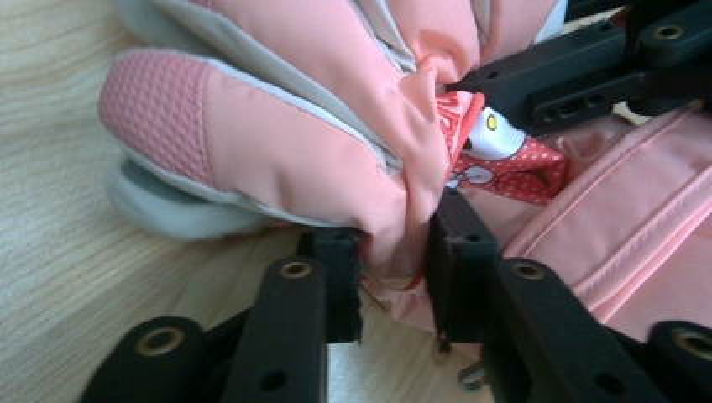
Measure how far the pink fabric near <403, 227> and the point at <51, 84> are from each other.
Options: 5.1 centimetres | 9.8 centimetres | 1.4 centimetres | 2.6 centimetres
9.8 centimetres
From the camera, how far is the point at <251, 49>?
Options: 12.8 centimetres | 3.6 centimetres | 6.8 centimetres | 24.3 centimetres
6.8 centimetres
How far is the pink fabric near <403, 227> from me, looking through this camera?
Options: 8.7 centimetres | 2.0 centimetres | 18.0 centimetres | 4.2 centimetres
8.7 centimetres
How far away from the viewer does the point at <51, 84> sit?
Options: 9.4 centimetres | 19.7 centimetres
9.4 centimetres
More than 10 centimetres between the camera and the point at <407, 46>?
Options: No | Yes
No
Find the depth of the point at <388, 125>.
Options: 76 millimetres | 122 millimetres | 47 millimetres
76 millimetres
